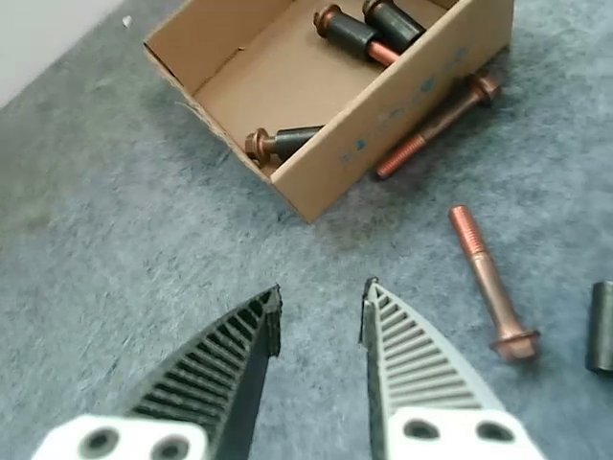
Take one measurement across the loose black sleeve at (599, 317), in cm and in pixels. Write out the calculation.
Actual size ≈ 3.4 cm
Edges: (599, 282), (599, 373)
Size in the image = 373 - 282 = 91 px
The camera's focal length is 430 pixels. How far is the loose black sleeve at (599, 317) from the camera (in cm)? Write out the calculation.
Depth = focal length · actual size / size in the image = 430 · 3.4 / 91 = 16.1 cm
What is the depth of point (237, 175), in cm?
27.2
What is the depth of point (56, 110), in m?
0.372
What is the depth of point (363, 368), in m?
0.200
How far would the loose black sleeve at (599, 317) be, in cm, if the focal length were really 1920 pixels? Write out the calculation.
Depth = focal length · actual size / size in the image = 1920 · 3.4 / 91 = 71.7 cm
